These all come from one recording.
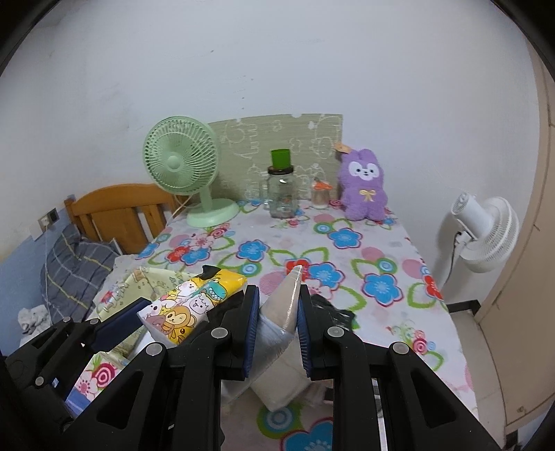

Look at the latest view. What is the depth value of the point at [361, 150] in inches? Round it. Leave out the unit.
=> 23
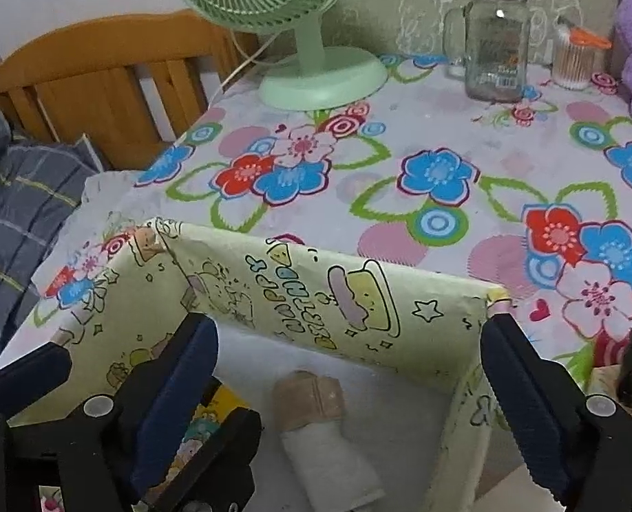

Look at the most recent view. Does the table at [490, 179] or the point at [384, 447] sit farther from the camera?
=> table at [490, 179]
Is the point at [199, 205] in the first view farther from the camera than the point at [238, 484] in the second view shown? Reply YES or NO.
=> YES
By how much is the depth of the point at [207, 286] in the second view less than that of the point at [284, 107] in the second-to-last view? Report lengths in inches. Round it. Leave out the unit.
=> 12
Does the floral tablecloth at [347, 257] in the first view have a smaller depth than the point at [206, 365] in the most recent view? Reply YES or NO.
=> NO
